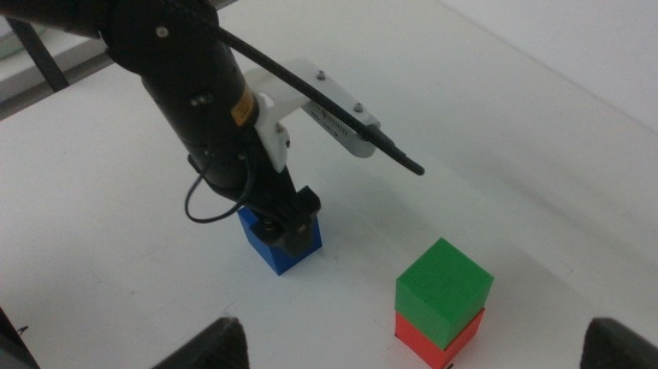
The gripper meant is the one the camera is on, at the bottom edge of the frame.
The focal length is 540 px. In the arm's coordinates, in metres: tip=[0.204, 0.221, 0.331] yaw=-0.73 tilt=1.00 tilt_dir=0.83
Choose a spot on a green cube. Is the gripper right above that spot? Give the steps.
Green cube: pixel (444, 286)
Where the gripper would land: below the picture
Offset right in the picture ≈ 0.039 m
Offset up in the picture ≈ 0.142 m
Picture right, in the arm's axes = (cos(yaw), sin(yaw)) = (cos(-0.73), sin(-0.73)) = (0.745, -0.667)
Picture up, in the arm's axes = (-sin(yaw), cos(yaw)) = (0.667, 0.745)
Move = offset right · picture right + offset up · picture up = 0.039 · (0.745, -0.667) + 0.142 · (0.667, 0.745) = (0.124, 0.080) m
Goal = tip + move = (0.204, 0.221) + (0.124, 0.080) = (0.328, 0.301) m
Distance to move = √(0.124² + 0.080²) = 0.148 m
Lined up (within 0.02 m)? 0.148 ≥ 0.02, so no
